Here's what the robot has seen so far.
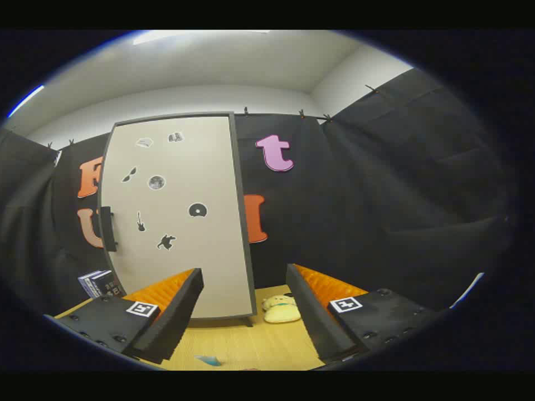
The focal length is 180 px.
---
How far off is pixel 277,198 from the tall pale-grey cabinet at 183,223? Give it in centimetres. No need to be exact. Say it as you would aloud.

Fifty-seven centimetres.

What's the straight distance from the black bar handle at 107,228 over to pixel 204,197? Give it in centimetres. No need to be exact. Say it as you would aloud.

Twenty-nine centimetres.

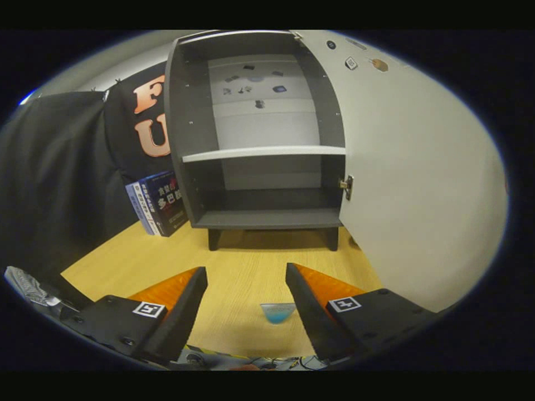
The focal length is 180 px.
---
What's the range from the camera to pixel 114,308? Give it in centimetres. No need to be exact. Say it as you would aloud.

Five centimetres.

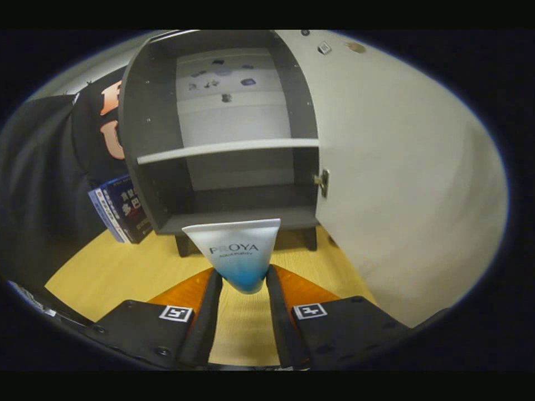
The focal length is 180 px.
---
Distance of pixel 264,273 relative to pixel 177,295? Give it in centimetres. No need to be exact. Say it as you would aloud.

Seven centimetres.

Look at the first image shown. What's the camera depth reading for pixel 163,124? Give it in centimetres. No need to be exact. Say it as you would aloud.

Forty-five centimetres.

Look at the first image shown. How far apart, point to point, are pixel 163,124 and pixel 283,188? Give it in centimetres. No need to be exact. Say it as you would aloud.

Sixty-five centimetres.

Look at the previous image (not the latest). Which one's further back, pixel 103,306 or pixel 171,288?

Pixel 171,288.

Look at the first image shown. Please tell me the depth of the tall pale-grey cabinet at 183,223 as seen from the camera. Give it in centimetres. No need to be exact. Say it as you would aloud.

Forty-two centimetres.

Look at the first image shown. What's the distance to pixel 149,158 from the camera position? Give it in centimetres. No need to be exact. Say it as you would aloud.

Forty-two centimetres.

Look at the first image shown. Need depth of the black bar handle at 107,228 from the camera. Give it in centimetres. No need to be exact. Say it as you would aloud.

Thirty-two centimetres.

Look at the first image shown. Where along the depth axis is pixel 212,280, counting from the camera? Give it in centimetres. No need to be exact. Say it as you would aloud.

Forty-two centimetres.

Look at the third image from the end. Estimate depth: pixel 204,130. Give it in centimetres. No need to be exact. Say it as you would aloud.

Forty-nine centimetres.

